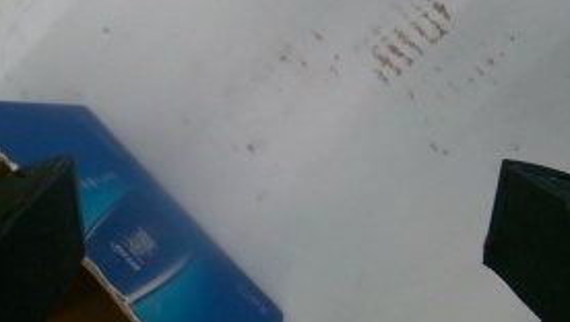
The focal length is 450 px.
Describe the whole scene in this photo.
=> A blue cardboard box with lighter blue patches and a pale emblem lies at the lower left on a whitish surface. The surface has scattered brownish marks, including a cluster of short streaks near the top right. Two dark gripper fingers show at the left and right edges.
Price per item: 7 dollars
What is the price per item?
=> 7 dollars
What's the camera's distance to pixel (11, 21)?
=> Looks like 353 mm.
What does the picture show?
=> It shows a printed cardboard box on a scuffed, pale surface, seen between two dark gripper fingers.
From where this photo was taken, how far away is the box at (141, 238)?
=> That's 277 mm.
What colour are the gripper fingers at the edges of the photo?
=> The gripper fingers are black.
